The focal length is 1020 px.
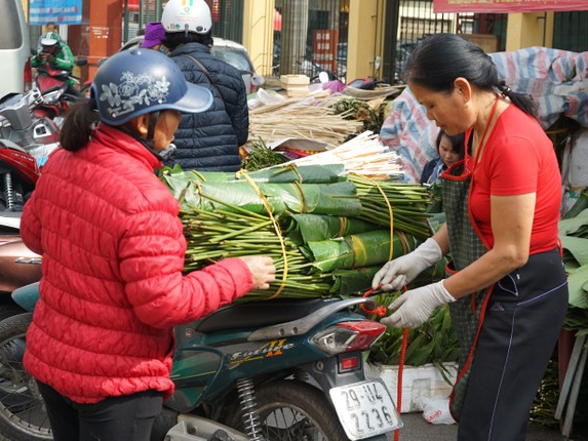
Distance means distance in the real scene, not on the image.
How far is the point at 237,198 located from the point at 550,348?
45.6 inches

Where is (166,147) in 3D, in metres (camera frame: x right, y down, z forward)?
(-0.36, -0.21, 2.89)

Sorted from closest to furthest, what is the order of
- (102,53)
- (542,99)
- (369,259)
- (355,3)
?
(369,259) → (542,99) → (355,3) → (102,53)

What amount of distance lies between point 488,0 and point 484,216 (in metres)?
5.82

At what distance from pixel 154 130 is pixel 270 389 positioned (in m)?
1.20

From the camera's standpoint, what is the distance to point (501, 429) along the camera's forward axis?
10.1 ft

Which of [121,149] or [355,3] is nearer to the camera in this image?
[121,149]

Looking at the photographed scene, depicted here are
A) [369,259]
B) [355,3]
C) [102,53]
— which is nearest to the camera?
[369,259]

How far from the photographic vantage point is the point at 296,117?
8.52 metres

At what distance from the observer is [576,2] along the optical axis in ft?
23.7

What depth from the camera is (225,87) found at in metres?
5.18

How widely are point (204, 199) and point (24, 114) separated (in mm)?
4505

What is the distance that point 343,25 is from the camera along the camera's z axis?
1948 centimetres

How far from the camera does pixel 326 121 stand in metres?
8.31

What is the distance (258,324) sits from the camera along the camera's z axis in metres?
3.63

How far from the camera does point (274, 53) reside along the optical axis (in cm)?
2144

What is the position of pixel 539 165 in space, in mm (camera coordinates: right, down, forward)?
(710, -159, 2929)

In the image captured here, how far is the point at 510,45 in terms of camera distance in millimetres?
11920

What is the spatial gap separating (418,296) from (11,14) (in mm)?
8802

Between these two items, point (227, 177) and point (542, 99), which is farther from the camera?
point (542, 99)

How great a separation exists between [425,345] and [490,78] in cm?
234

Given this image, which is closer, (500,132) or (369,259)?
(500,132)

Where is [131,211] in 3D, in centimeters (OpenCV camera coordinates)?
(-42, -2, 264)
